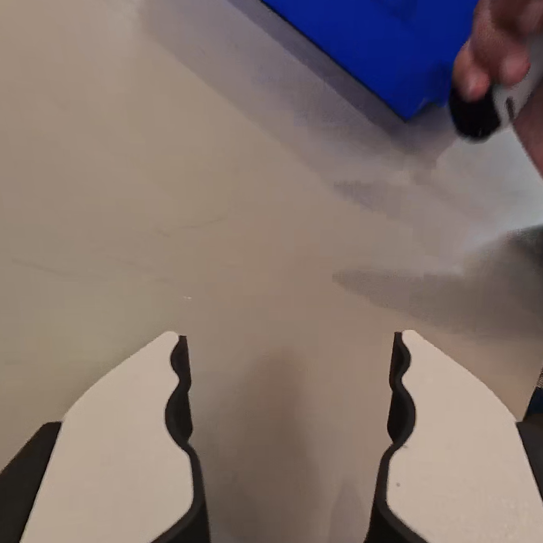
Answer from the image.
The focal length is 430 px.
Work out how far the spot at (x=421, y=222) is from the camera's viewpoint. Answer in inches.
11.8
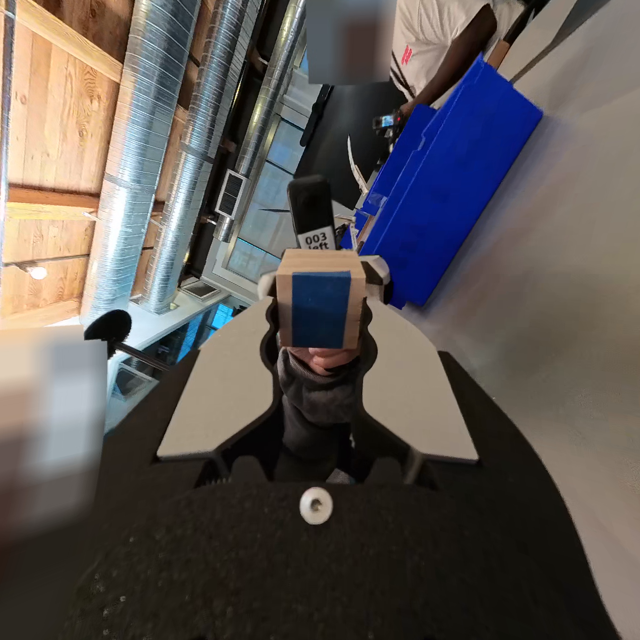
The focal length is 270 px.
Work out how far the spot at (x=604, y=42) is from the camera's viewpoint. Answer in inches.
10.8
